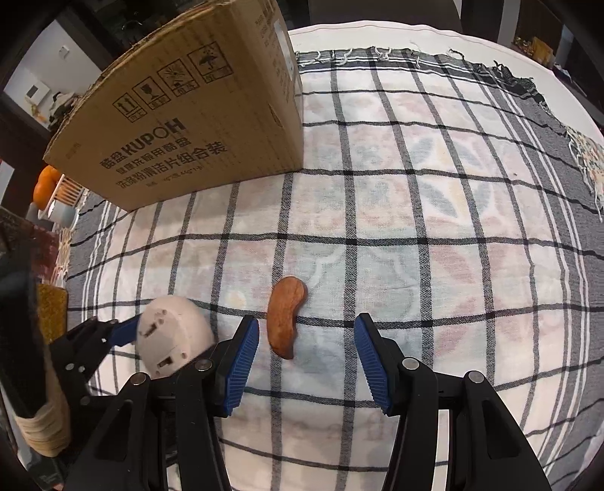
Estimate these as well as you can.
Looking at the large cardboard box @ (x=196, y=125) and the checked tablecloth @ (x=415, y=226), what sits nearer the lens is the large cardboard box.
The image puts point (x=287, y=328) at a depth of 14.7 cm.
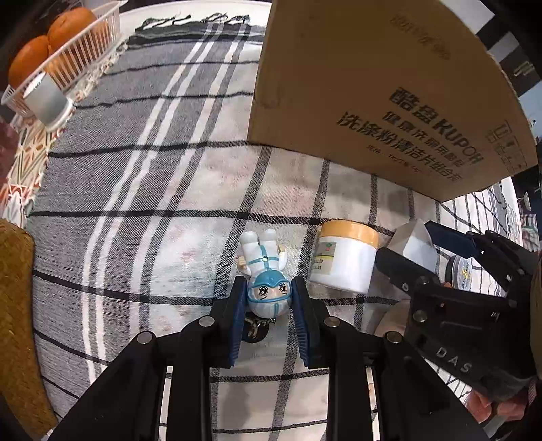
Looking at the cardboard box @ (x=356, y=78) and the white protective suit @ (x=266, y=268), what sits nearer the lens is the cardboard box.
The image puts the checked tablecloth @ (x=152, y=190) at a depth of 13.3 cm.
